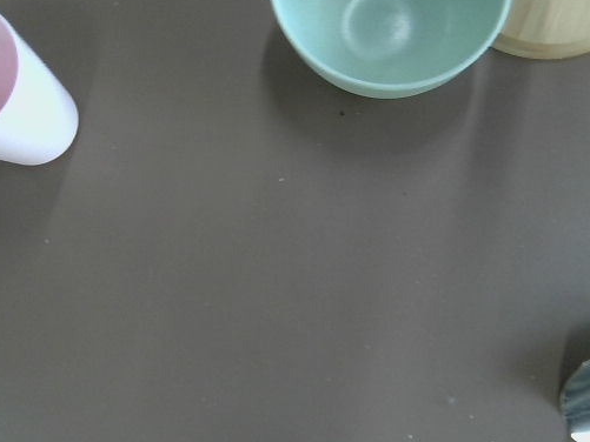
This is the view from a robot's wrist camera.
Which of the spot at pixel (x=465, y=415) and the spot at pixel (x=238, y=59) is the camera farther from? The spot at pixel (x=238, y=59)
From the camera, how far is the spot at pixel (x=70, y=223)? 35.2 cm
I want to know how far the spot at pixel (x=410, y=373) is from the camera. 31.9 cm
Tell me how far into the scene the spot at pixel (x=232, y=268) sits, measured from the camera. 33.8 cm
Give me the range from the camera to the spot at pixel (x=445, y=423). 31.2 cm
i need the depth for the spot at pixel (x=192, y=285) 33.9 cm
